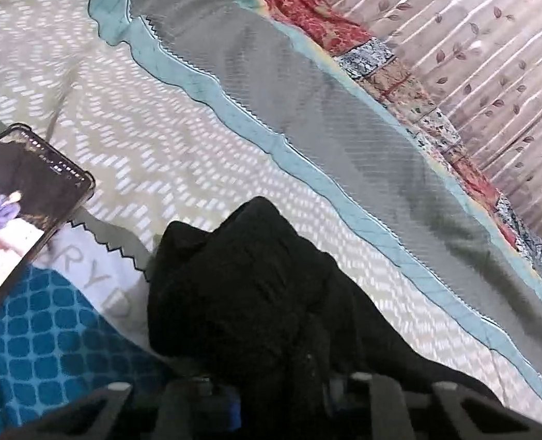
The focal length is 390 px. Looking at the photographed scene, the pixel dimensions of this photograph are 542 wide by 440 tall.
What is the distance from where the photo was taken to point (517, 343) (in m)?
0.61

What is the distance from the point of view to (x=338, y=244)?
1.324 feet

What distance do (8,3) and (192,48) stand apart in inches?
11.24

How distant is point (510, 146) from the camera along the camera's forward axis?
1.25m

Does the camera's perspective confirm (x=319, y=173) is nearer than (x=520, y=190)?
Yes

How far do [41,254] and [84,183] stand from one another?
0.07m

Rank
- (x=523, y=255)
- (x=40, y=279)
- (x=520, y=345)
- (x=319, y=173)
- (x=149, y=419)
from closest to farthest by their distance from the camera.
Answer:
(x=149, y=419) → (x=40, y=279) → (x=319, y=173) → (x=520, y=345) → (x=523, y=255)

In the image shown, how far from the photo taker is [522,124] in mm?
1199

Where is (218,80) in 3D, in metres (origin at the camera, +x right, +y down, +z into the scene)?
(-0.074, -0.197, 0.517)

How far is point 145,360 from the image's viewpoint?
0.17 metres

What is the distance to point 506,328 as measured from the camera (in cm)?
61.1

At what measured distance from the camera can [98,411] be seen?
0.07m

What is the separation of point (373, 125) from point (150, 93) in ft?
1.35

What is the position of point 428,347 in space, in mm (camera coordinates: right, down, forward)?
(172, 135, 380)

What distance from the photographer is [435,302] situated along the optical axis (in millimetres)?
487

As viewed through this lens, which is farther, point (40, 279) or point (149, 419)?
point (40, 279)

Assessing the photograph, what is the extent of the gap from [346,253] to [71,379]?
315mm

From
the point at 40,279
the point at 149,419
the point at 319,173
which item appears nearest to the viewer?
the point at 149,419

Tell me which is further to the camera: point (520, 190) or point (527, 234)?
point (520, 190)

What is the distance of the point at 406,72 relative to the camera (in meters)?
1.00

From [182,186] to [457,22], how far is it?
4.076 feet

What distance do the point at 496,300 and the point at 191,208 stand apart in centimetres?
65.8

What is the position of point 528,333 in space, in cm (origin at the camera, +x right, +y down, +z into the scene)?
(57.3, 23.3, 69.4)
